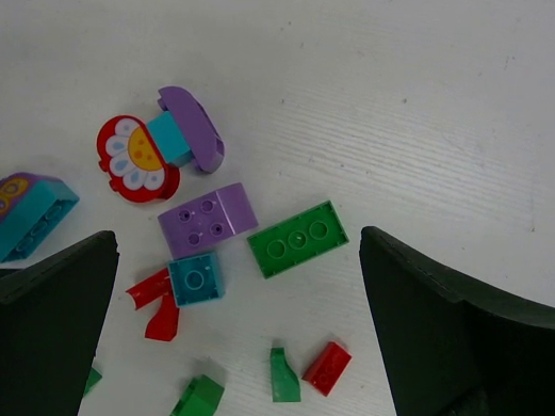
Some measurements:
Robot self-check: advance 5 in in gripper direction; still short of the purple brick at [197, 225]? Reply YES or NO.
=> NO
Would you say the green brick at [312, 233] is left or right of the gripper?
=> right
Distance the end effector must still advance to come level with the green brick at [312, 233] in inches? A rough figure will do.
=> 3
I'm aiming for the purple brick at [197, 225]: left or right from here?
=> left
